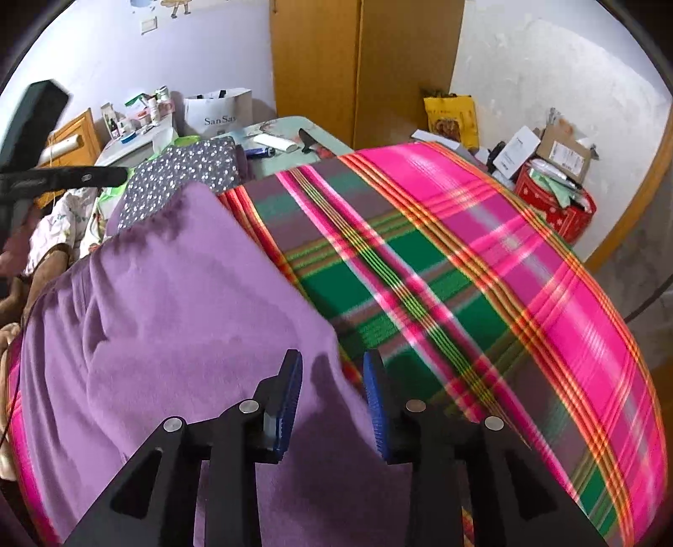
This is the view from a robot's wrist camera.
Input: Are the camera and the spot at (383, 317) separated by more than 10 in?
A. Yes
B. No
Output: B. No
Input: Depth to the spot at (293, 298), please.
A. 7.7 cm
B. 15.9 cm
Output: B. 15.9 cm
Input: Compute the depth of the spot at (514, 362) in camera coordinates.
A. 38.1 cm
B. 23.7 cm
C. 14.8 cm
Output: C. 14.8 cm
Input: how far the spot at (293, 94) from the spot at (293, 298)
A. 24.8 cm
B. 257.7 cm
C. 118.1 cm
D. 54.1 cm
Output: C. 118.1 cm
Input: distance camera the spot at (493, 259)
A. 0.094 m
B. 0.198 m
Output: B. 0.198 m
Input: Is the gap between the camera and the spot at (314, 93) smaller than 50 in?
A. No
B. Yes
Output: B. Yes
